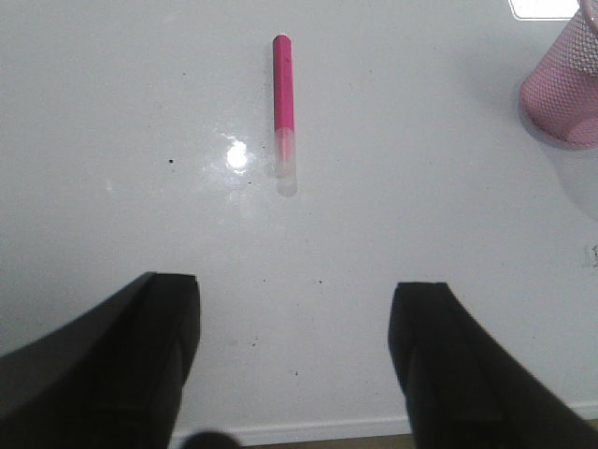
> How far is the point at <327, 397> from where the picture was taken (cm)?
27.7
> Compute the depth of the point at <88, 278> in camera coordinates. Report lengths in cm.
30.3
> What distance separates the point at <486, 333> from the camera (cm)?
9.2
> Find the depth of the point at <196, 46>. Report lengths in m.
0.395
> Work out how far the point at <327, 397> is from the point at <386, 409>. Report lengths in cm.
3.6
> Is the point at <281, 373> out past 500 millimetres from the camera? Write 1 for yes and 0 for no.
0
